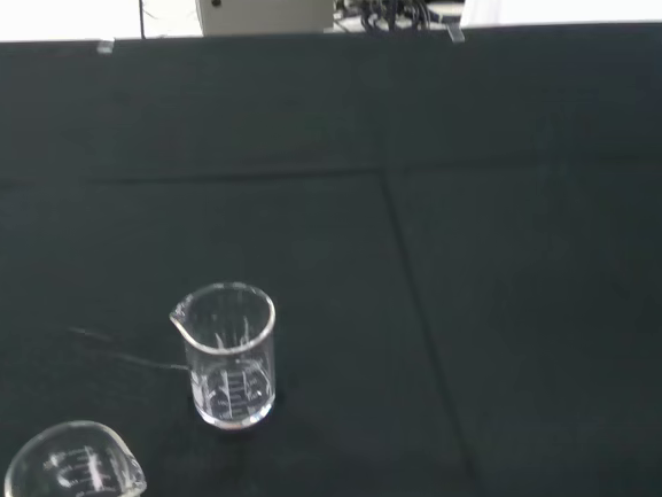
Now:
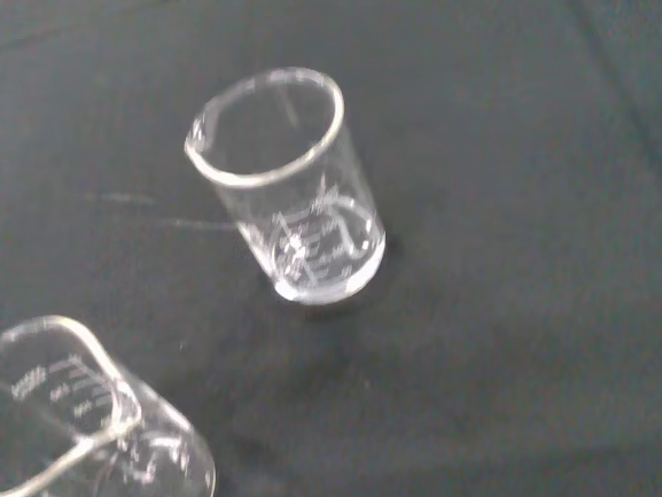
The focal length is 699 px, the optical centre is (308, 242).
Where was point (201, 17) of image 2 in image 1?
[152, 202]
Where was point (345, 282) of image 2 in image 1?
[249, 418]
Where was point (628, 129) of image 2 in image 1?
[425, 346]
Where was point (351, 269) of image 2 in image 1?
[254, 409]
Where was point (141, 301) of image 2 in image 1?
[98, 412]
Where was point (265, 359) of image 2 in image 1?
[189, 464]
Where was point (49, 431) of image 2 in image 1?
[53, 494]
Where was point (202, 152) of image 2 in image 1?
[182, 323]
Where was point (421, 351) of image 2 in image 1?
[292, 469]
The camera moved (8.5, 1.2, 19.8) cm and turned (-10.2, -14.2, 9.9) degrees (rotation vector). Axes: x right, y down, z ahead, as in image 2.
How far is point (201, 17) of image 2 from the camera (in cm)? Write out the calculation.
In image 1: (152, 202)
Lens distortion: small
With the camera's turn undone = (152, 202) rotated by (10.2, 14.2, -9.9) degrees = (310, 90)
Disparity in x = 310 - 201 = 109 px
Pixels from centre = 310 - 308 = 2 px
Depth = (focal length * move right - pixels from centre * move ahead) / disparity = (699 * 8.5 - 2 * 19.8) / 109 = (5941.5 - 39.6) / 109 = 5901.9 / 109 = 54.1 cm
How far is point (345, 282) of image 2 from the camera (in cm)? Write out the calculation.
In image 1: (249, 418)
Lens distortion: small
With the camera's turn undone = (249, 418) rotated by (10.2, 14.2, -9.9) degrees = (442, 284)
Disparity in x = 442 - 345 = 97 px
Pixels from centre = 442 - 308 = 134 px
Depth = (focal length * move right - pixels from centre * move ahead) / disparity = (699 * 8.5 - 134 * 19.8) / 97 = (5941.5 - 2653.2) / 97 = 3288.3 / 97 = 33.9 cm
